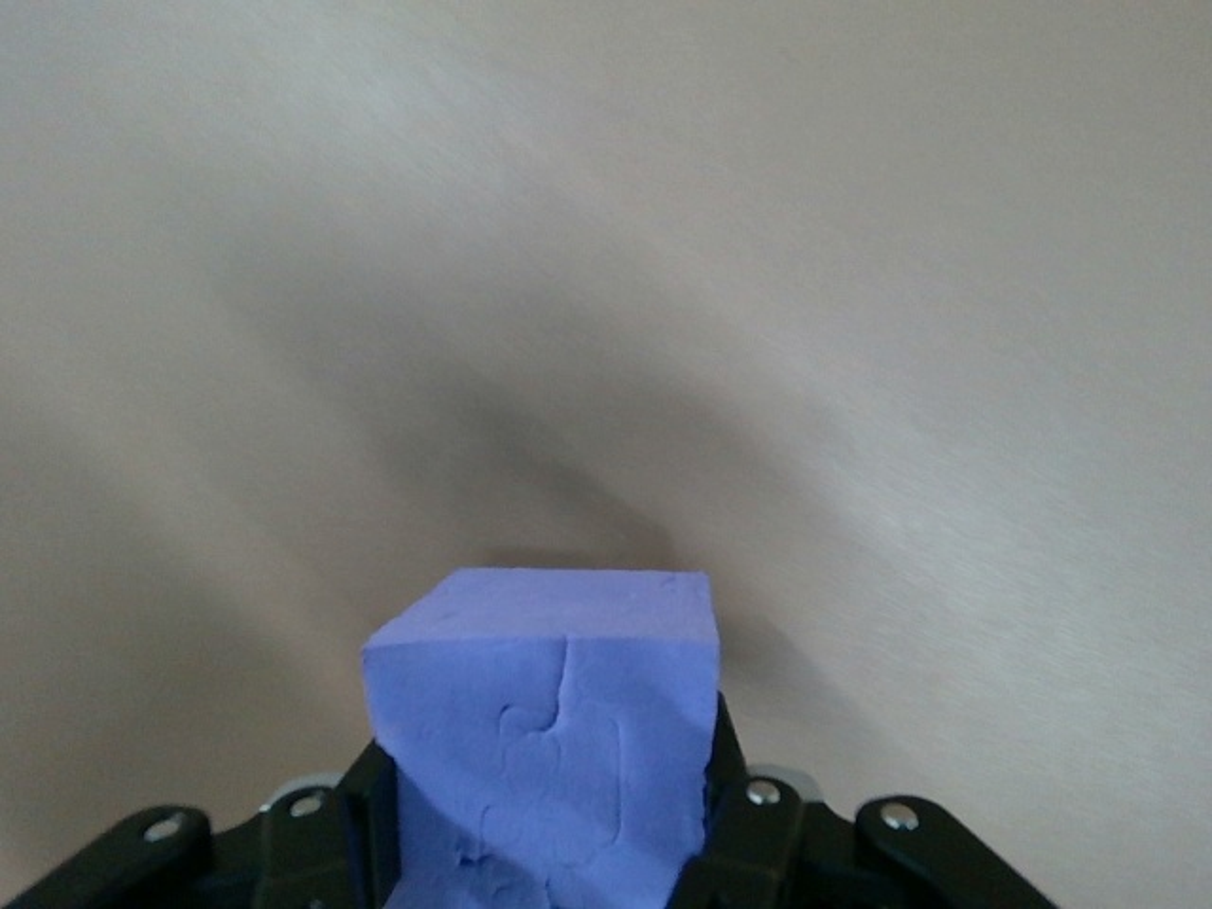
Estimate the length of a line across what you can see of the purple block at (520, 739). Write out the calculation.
Real size ≈ 5.6 cm
Endpoints: (377, 739), (711, 739)
Size in pixels = 711 - 377 = 334 px
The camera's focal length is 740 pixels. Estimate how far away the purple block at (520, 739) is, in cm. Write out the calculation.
Distance = focal length × real size / size in pixels = 740 × 5.6 / 334 = 12.4 cm
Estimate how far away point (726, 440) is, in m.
0.209
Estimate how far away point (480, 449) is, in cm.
22.1
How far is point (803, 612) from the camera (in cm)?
20.5
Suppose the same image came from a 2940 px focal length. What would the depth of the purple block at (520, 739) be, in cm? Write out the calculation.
Distance = focal length × real size / size in pixels = 2940 × 5.6 / 334 = 49.3 cm
